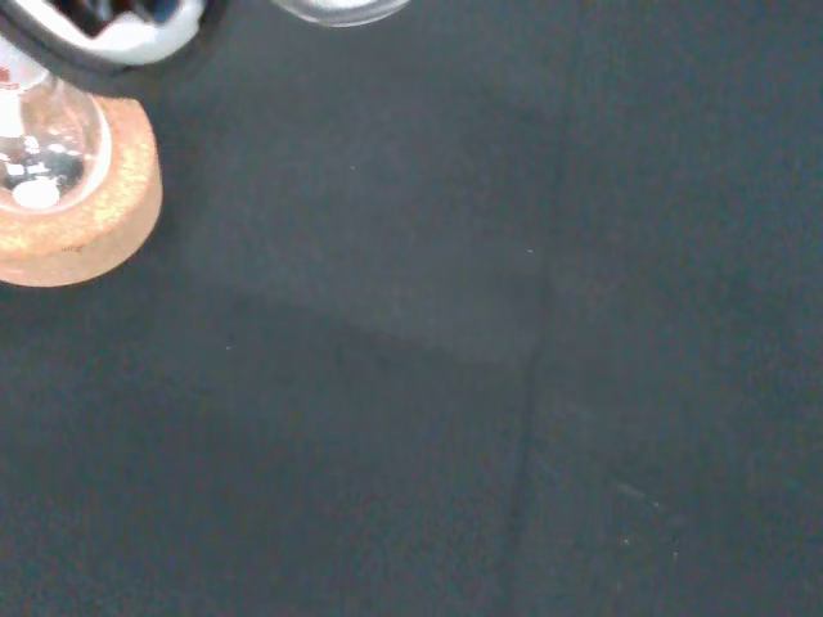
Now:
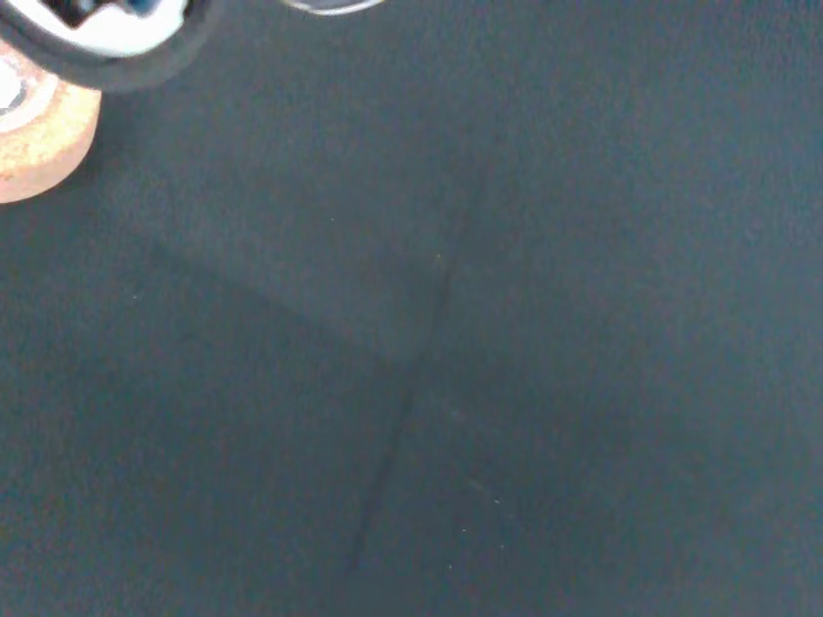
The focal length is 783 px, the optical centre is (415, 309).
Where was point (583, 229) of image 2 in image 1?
[684, 194]
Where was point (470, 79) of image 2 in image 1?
[526, 68]
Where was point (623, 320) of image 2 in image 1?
[754, 282]
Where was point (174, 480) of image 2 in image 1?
[296, 529]
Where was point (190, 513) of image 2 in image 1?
[320, 562]
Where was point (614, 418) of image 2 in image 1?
[770, 390]
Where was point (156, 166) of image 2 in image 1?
[225, 217]
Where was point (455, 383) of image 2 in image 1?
[578, 381]
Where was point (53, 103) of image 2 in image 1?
[111, 170]
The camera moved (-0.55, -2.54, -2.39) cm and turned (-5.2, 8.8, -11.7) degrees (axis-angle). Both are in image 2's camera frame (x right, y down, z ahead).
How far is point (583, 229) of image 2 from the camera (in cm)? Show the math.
In image 1: (684, 194)
Lens distortion: small
Corrected for the turn = (684, 194) rotated by (5.2, -8.8, 11.7) degrees = (583, 171)
Parallax in y = 171 - 229 = -58 px
Pixels from centre = 171 - 309 = -138 px
Depth = (focal length × move down - pixels from centre × move ahead) / parallax = (783 × (-2.54) - (-138) × (-2.39)) / (-58) = (-1988.82 - 329.82) / (-58) = -2318.64 / (-58) = 40.0 cm
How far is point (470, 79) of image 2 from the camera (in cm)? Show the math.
In image 1: (526, 68)
Lens distortion: small
Corrected for the turn = (526, 68) rotated by (5.2, -8.8, 11.7) degrees = (462, 8)
Parallax in y = 8 - 79 = -71 px
Pixels from centre = 8 - 309 = -301 px
Depth = (focal length × move down - pixels from centre × move ahead) / parallax = (783 × (-2.54) - (-301) × (-2.39)) / (-71) = (-1988.82 - 719.39) / (-71) = -2708.21 / (-71) = 38.1 cm
